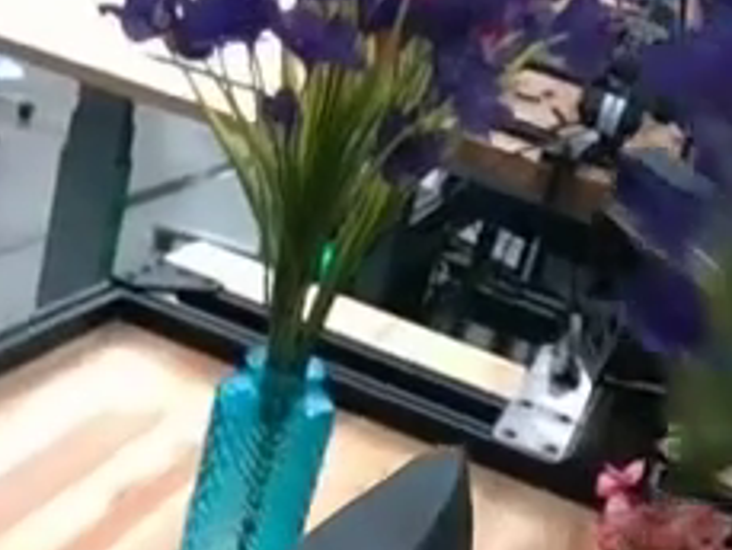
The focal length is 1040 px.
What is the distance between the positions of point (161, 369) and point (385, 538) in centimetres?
65.7

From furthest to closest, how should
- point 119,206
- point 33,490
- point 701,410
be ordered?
point 119,206 → point 33,490 → point 701,410

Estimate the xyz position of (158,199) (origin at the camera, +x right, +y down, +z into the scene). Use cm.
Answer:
(-61.5, -22.6, 333.8)

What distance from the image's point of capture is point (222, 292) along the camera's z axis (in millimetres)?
817

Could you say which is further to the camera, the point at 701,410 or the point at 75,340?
the point at 75,340

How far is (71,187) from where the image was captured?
1.82 m

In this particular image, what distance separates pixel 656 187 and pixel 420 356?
468mm

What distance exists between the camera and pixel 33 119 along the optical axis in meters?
3.88

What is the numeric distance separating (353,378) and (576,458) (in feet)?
0.55

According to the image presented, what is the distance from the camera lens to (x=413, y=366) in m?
0.78

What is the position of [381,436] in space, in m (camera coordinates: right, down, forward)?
(0.013, 0.109, 0.704)

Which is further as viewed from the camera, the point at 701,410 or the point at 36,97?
the point at 36,97

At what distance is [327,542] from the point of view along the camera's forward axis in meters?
0.08

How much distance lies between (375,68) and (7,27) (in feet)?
4.28

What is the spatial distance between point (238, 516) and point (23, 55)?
1.18 metres

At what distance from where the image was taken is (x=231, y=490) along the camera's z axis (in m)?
0.48

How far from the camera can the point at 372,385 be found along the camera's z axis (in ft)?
2.43

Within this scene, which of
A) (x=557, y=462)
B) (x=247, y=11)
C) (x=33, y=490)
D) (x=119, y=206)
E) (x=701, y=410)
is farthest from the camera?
(x=119, y=206)

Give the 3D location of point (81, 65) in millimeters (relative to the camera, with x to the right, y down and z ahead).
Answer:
(-374, -281, 1497)

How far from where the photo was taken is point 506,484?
68.5cm

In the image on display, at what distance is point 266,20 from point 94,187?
148.5 centimetres

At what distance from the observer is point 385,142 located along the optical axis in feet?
1.29
